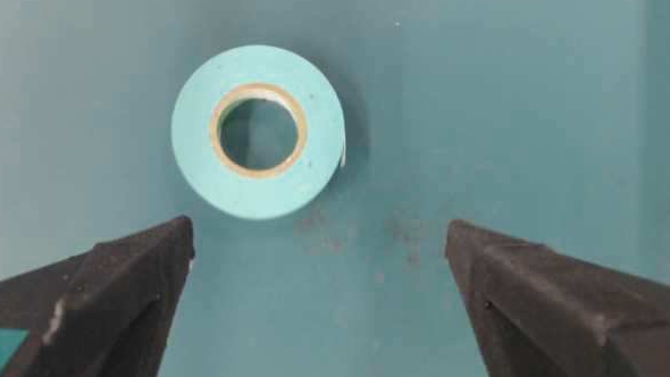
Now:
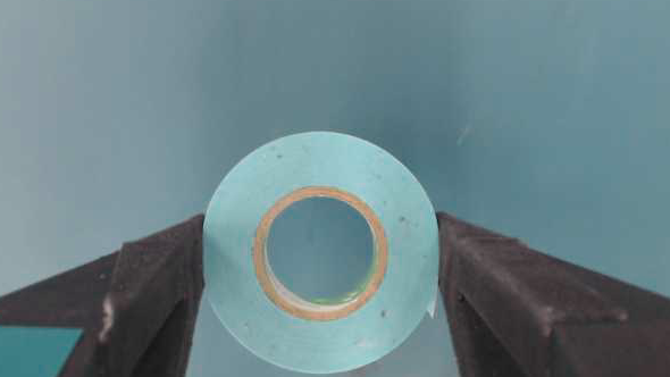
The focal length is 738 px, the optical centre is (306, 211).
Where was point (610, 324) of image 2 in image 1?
on the gripper
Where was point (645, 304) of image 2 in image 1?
on the gripper
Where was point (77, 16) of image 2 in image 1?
out of view
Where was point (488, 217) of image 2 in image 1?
[421, 94]
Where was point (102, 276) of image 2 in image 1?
on the gripper
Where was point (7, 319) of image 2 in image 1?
on the gripper
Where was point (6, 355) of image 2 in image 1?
on the gripper
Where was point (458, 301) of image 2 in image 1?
on the gripper
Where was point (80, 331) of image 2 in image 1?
on the gripper
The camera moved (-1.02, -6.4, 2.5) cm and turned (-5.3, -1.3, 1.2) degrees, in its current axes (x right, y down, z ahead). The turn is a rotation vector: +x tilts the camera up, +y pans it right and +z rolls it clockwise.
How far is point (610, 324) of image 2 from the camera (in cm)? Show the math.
Match in image 1: it moves with the camera, so can't triangulate
Depth ≈ 9.1 cm
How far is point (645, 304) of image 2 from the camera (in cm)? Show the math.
Match in image 1: it moves with the camera, so can't triangulate
Depth ≈ 9.7 cm
